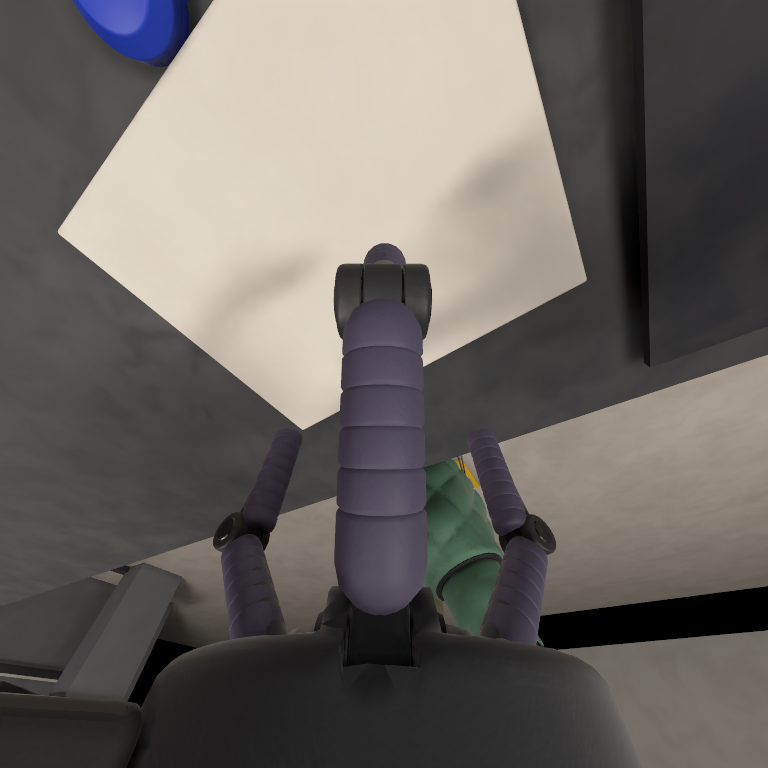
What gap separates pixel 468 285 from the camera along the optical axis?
164 mm

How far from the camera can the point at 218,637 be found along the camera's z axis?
4443 millimetres

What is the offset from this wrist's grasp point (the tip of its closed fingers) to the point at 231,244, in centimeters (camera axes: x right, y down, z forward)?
(-8.0, -7.7, 1.9)

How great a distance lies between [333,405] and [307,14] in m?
0.190

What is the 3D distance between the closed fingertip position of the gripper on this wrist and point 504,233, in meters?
0.102

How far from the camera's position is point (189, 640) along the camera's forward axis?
4585 mm

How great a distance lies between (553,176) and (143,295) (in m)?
0.225

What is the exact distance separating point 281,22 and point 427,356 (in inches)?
6.21

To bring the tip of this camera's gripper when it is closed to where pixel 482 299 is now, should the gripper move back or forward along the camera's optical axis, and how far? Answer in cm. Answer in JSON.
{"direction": "forward", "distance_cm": 3.6}

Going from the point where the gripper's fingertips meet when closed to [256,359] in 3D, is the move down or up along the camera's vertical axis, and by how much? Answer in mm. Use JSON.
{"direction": "up", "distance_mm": 21}

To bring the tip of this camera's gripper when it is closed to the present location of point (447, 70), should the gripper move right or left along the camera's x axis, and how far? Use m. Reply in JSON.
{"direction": "right", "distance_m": 0.024}

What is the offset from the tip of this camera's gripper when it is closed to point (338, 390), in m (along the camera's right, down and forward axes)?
(-0.034, 0.000, 0.080)

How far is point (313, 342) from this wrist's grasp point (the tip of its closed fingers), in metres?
0.078

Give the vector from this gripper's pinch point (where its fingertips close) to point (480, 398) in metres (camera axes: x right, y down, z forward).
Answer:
(0.075, 0.007, 0.094)

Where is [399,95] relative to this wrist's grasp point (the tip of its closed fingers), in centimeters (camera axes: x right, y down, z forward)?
(0.6, -12.0, -1.6)

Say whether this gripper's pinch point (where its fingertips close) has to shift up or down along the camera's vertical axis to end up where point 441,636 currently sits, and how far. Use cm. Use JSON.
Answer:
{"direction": "down", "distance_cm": 2.7}

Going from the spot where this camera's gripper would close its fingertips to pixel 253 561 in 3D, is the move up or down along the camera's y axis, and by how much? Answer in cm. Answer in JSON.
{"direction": "down", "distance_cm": 5.5}

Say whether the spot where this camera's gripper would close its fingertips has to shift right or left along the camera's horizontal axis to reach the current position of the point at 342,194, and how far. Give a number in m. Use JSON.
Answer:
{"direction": "left", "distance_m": 0.020}

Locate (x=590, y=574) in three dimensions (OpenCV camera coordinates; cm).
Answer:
(194.9, 179.8, 274.3)

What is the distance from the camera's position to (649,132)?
0.121m
